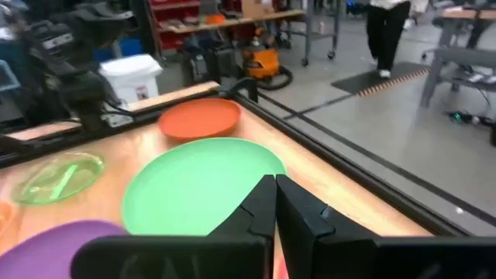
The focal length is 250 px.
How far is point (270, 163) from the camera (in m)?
0.431
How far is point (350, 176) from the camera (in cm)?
41.8
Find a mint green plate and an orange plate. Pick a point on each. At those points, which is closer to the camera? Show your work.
Mint green plate: pixel (191, 186), depth ~ 42.8 cm
Orange plate: pixel (202, 118), depth ~ 62.3 cm
Comparison: 42.8 < 62.3
Closer: mint green plate
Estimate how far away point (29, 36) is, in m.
0.344
